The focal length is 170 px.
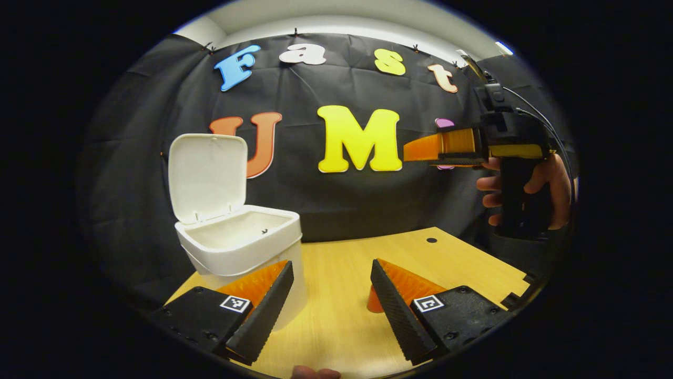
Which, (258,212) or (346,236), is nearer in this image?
(258,212)

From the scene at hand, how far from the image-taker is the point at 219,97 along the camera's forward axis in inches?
19.89

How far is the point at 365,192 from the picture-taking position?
66.4cm

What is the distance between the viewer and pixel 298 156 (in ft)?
1.984

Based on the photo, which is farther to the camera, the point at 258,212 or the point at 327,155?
the point at 327,155

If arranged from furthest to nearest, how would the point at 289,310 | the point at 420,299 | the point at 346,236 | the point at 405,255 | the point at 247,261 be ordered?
the point at 346,236 > the point at 405,255 > the point at 289,310 > the point at 247,261 > the point at 420,299

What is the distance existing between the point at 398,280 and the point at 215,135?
0.386 metres

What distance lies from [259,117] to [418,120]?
2.249 ft

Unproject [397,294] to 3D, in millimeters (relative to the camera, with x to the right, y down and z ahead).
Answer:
(38, 71, 81)

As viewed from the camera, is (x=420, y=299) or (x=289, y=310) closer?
(x=420, y=299)

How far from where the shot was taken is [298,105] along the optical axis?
575 millimetres

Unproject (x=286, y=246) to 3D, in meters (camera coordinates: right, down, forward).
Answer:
(-0.086, 0.104, 0.269)

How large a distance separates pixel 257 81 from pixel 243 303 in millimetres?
844

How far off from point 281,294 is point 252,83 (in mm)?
841

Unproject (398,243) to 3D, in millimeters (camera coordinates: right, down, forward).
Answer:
(282, 253, 688)

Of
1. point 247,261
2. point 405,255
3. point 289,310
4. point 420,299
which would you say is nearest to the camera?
point 420,299

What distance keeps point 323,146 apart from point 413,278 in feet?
1.925

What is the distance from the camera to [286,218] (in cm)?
33.1

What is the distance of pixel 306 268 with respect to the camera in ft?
1.750

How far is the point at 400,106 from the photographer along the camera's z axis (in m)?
0.625

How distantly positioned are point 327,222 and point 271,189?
273 millimetres

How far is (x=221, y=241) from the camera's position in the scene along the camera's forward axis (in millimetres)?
307

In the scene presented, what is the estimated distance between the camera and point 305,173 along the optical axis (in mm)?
621
